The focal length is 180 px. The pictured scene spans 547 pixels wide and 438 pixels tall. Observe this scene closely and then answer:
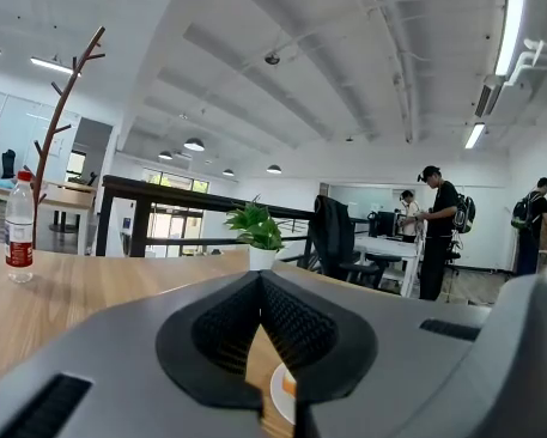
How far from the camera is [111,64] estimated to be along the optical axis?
217.9 cm

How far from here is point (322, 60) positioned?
7.789ft

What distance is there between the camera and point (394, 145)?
4.68 meters

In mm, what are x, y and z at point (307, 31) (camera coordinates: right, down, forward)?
(572, -2717, 1806)

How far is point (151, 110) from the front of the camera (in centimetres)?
408.8

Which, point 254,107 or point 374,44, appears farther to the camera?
point 254,107

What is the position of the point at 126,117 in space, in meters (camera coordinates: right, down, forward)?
(-2.739, -1.786, 2.391)

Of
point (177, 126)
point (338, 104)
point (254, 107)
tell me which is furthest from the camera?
point (177, 126)

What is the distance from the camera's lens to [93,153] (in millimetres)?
3217

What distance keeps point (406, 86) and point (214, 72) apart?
148.67 inches

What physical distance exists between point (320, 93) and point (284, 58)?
1.35 metres

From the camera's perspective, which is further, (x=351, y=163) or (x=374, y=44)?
(x=351, y=163)

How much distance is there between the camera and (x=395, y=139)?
15.233ft

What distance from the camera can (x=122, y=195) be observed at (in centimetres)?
56.7

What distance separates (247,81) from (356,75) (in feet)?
7.44

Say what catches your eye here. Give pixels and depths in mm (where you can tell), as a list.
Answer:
- potted plant (257,232): 646 mm
- water bottle (18,230)

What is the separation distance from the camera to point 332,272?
1375mm

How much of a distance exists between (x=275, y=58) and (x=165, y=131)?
5.39 metres
